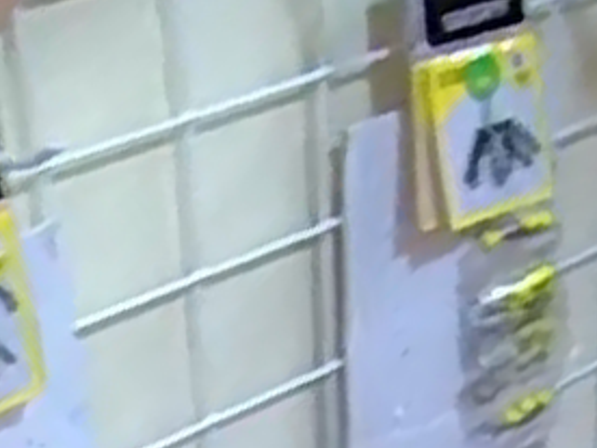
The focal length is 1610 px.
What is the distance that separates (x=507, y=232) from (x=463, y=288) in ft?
0.088

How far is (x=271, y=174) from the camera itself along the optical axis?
0.575 meters

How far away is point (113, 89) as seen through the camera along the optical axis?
0.523 metres

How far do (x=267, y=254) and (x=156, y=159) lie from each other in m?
0.062

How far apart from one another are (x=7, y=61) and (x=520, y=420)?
27.8cm

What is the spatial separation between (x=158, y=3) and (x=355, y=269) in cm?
13.1

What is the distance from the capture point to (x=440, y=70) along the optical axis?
564 millimetres

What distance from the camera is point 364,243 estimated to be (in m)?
0.598

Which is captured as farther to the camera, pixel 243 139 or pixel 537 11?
pixel 537 11

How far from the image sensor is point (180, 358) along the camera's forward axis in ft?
1.920

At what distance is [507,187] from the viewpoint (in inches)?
23.00

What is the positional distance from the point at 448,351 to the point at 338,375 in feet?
0.149

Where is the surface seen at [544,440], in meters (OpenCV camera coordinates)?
(0.103, 0.092, 0.693)

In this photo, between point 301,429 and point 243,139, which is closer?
point 243,139

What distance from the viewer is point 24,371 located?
0.484 metres

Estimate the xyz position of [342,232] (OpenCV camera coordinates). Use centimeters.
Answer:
(1.6, 0.3, 59.0)

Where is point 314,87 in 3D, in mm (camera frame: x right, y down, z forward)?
(6, -48, 573)

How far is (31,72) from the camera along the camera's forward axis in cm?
50.0

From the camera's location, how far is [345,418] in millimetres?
629

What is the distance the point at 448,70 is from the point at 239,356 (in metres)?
0.130
